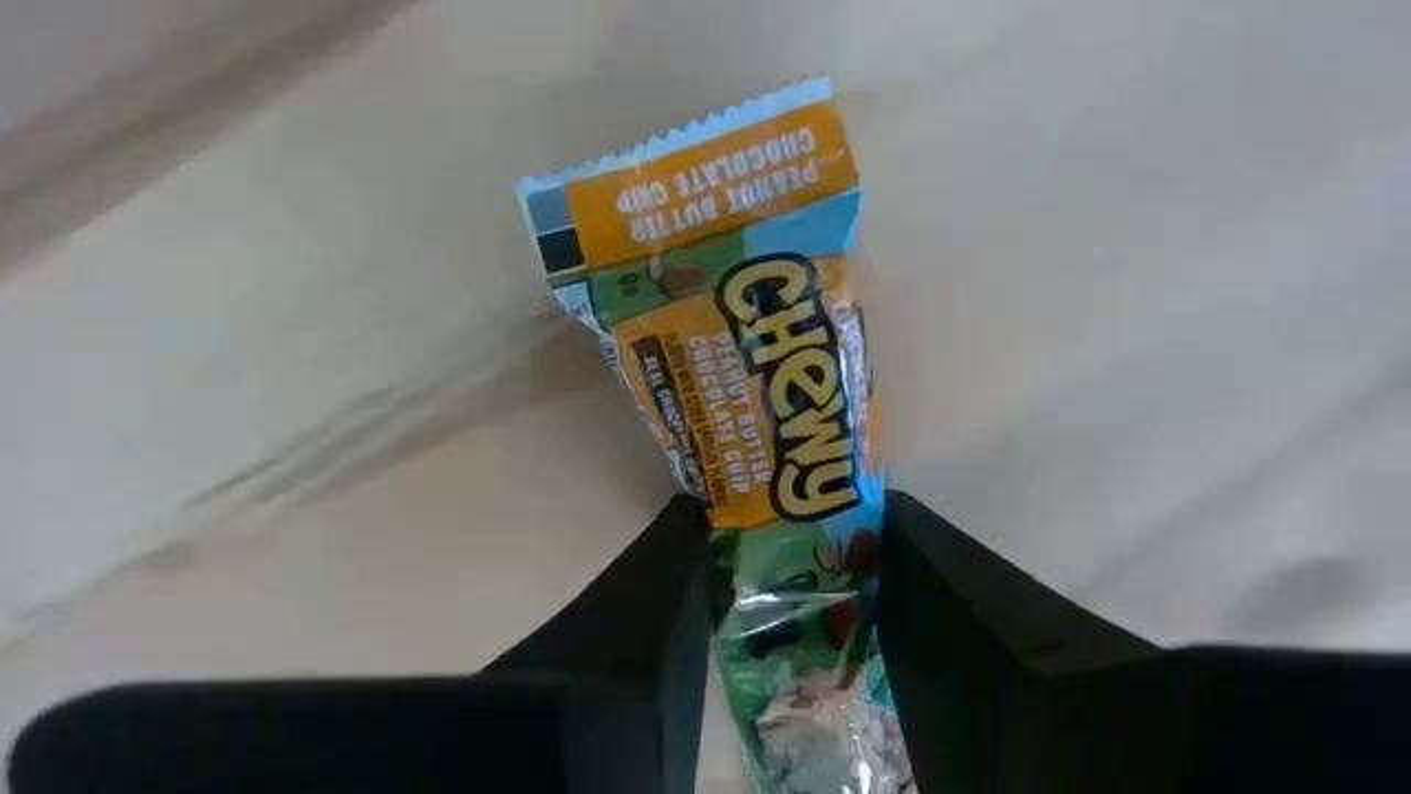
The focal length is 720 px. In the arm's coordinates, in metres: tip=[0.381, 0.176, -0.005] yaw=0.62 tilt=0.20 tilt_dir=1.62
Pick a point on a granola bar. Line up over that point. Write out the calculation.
Granola bar: at (739, 376)
Going straight down, the gripper lands at: (787, 522)
Offset right in the picture ≈ -0.011 m
Offset up in the picture ≈ 0.026 m
Picture right, in the arm's axes = (cos(yaw), sin(yaw)) = (cos(0.62), sin(0.62)) = (0.814, 0.581)
Picture up, in the arm's axes = (-sin(yaw), cos(yaw)) = (-0.581, 0.814)
Move = offset right × picture right + offset up × picture up = -0.011 × (0.814, 0.581) + 0.026 × (-0.581, 0.814) = (-0.024, 0.015) m
Target = tip + move = (0.381, 0.176) + (-0.024, 0.015) = (0.357, 0.191) m
Length of the move = √((-0.024)² + 0.015²) = 0.028 m
Already lined up (within 0.02 m)? 0.028 ≥ 0.02, so no
